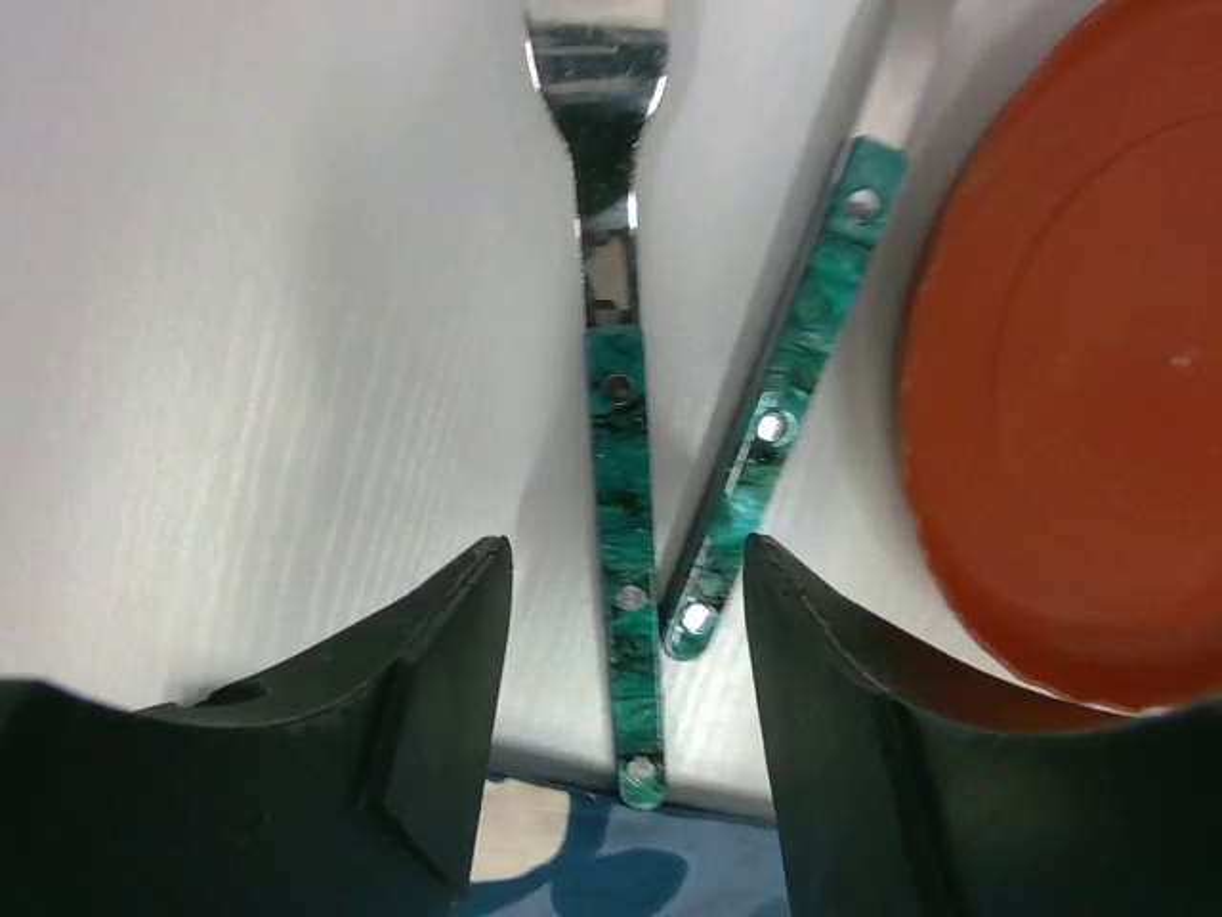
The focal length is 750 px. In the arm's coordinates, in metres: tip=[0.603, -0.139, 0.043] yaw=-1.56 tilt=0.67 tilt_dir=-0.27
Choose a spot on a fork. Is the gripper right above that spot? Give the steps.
Fork: at (596, 52)
Going straight down, the gripper lands at: (618, 544)
Offset right in the image ≈ -0.003 m
Offset up in the image ≈ 0.092 m
Image right, in the arm's axes = (cos(yaw), sin(yaw)) = (cos(-1.56), sin(-1.56)) = (0.011, -1.000)
Image up, in the arm's axes = (-sin(yaw), cos(yaw)) = (1.000, 0.011)
Move = offset right × image right + offset up × image up = -0.003 × (0.011, -1.000) + 0.092 × (1.000, 0.011) = (0.092, 0.004) m
Goal = tip + move = (0.603, -0.139) + (0.092, 0.004) = (0.695, -0.135) m
Length of the move = √(0.092² + 0.004²) = 0.092 m
Lined up (within 0.02 m)? 0.092 ≥ 0.02, so no
